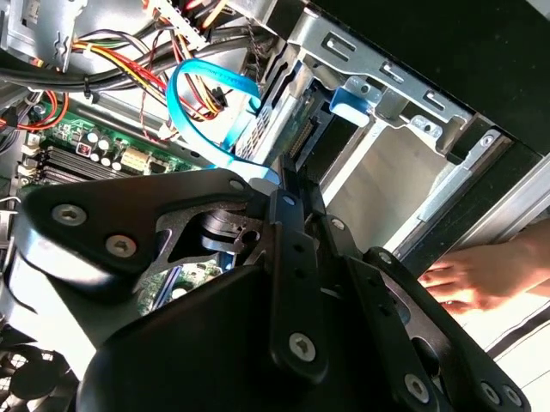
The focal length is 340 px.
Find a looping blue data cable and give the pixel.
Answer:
(174, 99)

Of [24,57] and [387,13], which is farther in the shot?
[24,57]

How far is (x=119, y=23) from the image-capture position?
0.252 metres

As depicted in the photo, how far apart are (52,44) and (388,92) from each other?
0.200 meters

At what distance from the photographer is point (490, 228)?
40.6 cm

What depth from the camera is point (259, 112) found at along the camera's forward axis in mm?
208

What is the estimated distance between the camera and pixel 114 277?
6.8cm

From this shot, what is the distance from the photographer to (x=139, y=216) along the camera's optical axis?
8.2 cm

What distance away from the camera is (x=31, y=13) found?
0.197 metres

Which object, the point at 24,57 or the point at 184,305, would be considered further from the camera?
the point at 24,57

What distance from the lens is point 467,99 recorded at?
0.420 feet

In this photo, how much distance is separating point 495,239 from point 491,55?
0.369 meters

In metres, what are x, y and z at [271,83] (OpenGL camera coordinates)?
(-0.002, 0.074, -0.208)

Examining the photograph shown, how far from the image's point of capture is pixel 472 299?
0.384 metres

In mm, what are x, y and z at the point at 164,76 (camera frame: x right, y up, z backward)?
(-73, 85, -225)

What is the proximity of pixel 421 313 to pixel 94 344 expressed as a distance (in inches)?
3.35

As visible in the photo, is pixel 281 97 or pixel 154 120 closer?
pixel 281 97

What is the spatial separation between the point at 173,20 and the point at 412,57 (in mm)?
82
